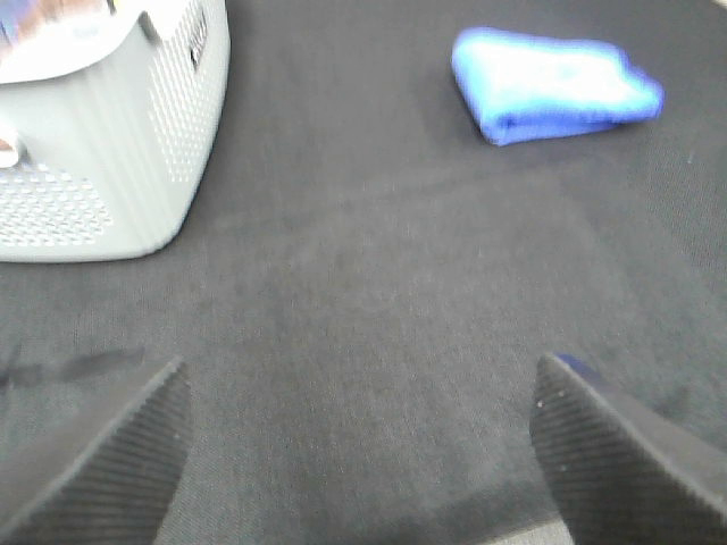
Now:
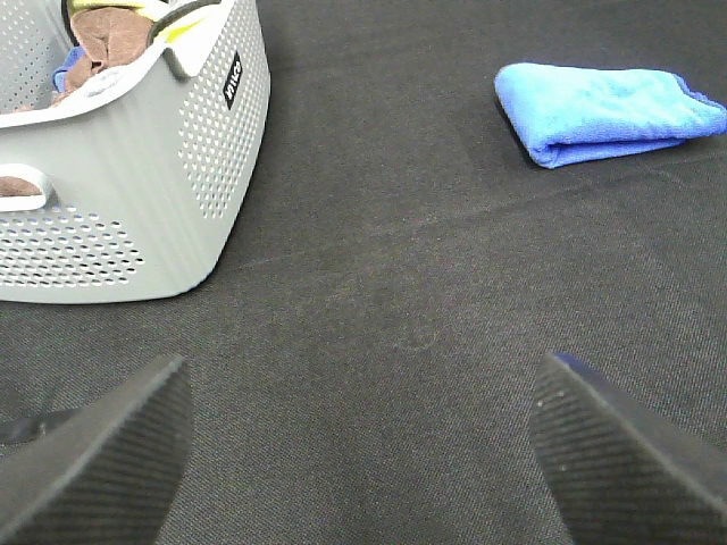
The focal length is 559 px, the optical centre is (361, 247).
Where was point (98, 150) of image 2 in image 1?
[74, 111]
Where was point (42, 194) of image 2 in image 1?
[15, 153]
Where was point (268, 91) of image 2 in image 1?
[229, 53]
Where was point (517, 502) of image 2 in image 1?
[463, 443]
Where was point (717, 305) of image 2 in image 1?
[639, 273]
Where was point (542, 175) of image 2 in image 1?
[491, 150]
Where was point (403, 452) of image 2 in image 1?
[363, 401]
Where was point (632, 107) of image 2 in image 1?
[575, 89]
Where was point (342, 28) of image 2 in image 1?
out of view
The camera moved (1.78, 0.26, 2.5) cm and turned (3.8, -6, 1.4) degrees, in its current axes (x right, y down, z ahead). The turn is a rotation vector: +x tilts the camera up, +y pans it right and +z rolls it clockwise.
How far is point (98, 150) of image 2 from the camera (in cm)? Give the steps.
Match in image 1: (74, 111)
Lens distortion: small
With the camera's turn undone = (74, 111) rotated by (-3.8, 6, -1.4) degrees = (145, 161)
Disparity in x = 145 - 98 = 47 px
Pixels from centre = 145 - 361 = -216 px
Depth = (focal length * move right - pixels from centre * move ahead) / disparity = (559 * 1.78 - (-216) * 2.5) / 47 = (995.02 - (-540)) / 47 = 1535.02 / 47 = 32.7 cm
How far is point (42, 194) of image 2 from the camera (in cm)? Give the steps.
Match in image 1: (15, 153)
Lens distortion: small
With the camera's turn undone = (15, 153) rotated by (-3.8, 6, -1.4) degrees = (92, 202)
Disparity in x = 92 - 42 = 50 px
Pixels from centre = 92 - 361 = -269 px
Depth = (focal length * move right - pixels from centre * move ahead) / disparity = (559 * 1.78 - (-269) * 2.5) / 50 = (995.02 - (-672.5)) / 50 = 1667.52 / 50 = 33.4 cm
